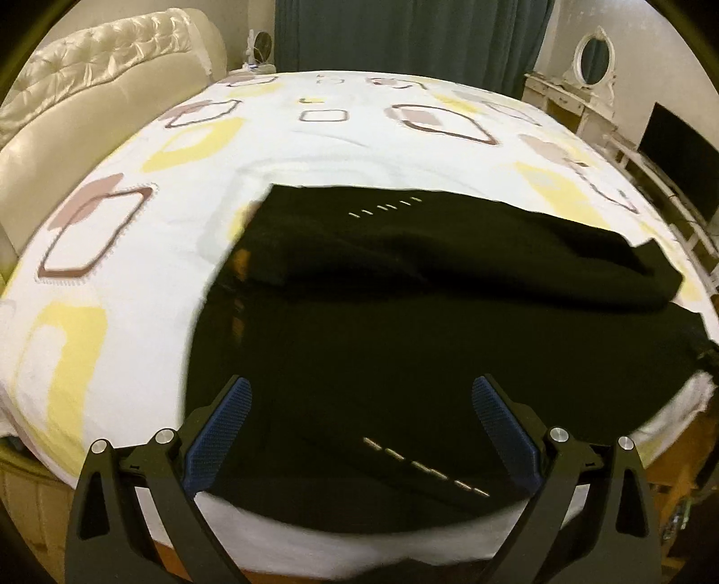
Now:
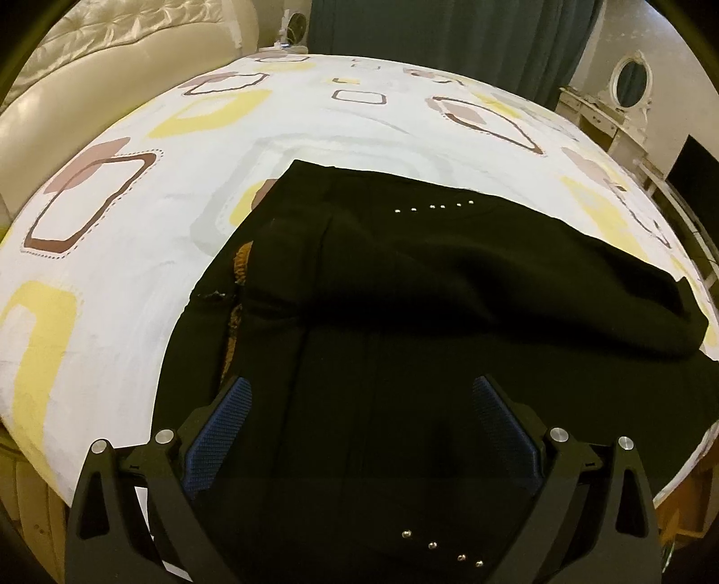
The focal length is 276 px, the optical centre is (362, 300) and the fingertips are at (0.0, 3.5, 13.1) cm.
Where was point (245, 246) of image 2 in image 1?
[241, 253]
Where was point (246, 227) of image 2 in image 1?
[240, 240]
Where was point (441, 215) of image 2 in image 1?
[392, 213]
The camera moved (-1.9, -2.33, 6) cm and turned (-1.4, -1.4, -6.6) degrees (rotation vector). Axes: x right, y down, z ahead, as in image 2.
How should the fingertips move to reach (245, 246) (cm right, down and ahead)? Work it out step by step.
Match in image 1: (241, 253)
Lens distortion: too large to triangulate
Depth by eye ≈ 15.7 cm
Right of the camera ≈ -7.3 cm
Down from the camera ≈ -3.3 cm
From the fingertips = (right, down, depth) − fingertips = (-7.3, -3.3, 15.7) − (0.0, 3.5, 13.1) = (-7.3, -6.8, 2.6) cm
Between the fingers? no
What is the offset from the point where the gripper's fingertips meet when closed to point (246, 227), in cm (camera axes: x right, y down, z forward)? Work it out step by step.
Match in image 1: (240, 240)
Lens distortion: small
Without the rotation = (240, 240) rotated by (1.4, 1.4, 6.6) degrees = (255, 220)
Shift in x = 255 − 246 = 9 px, too small to triangulate
Depth by eye ≈ 19.2 cm
Right of the camera ≈ -8.8 cm
Down from the camera ≈ -5.5 cm
From the fingertips = (right, down, depth) − fingertips = (-8.8, -5.5, 19.2) − (0.0, 3.5, 13.1) = (-8.8, -9.0, 6.1) cm
Between the fingers? no
